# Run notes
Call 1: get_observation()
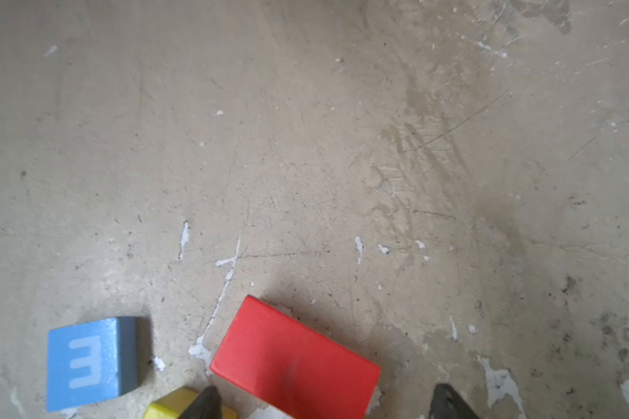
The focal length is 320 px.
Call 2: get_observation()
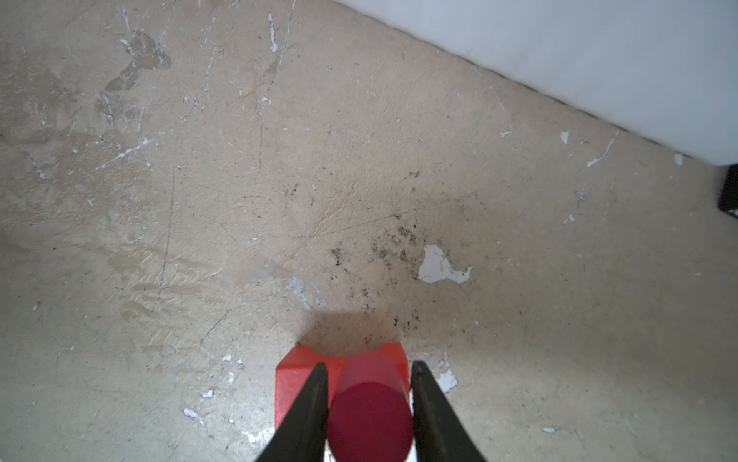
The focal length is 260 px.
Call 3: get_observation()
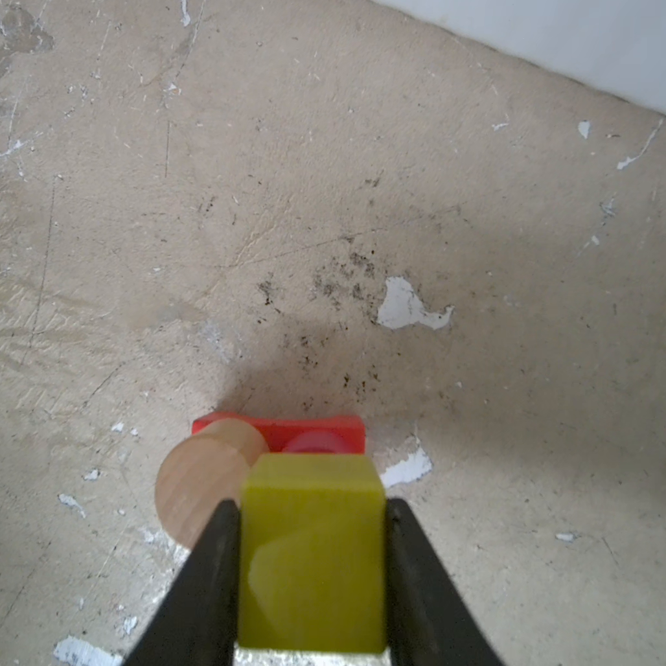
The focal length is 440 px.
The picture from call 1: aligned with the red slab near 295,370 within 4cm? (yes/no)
yes
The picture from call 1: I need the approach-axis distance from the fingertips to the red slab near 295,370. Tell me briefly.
Looks like 2.3cm.
